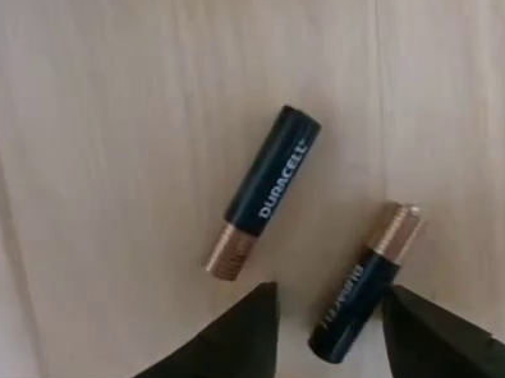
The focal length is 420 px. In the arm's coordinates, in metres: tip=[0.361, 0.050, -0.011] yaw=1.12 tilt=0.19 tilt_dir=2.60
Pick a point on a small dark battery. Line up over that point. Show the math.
Small dark battery: at (375, 270)
Spot straight below the gripper: (332, 298)
Gap right in the picture ~ 0.010 m
Gap up in the picture ~ 0.010 m
Picture right, in the arm's axes = (cos(yaw), sin(yaw)) = (cos(1.12), sin(1.12)) = (0.436, 0.900)
Picture up, in the arm's axes = (-sin(yaw), cos(yaw)) = (-0.900, 0.436)
Move = gap right * picture right + gap up * picture up = 0.010 * (0.436, 0.900) + 0.010 * (-0.900, 0.436) = (-0.005, 0.013) m
New position = tip + move = (0.361, 0.050) + (-0.005, 0.013) = (0.356, 0.063) m
Length of the move = sqrt((-0.005)**2 + 0.013**2) = 0.014 m
Lined up already (within 0.02 m)? 0.014 < 0.02, so yes
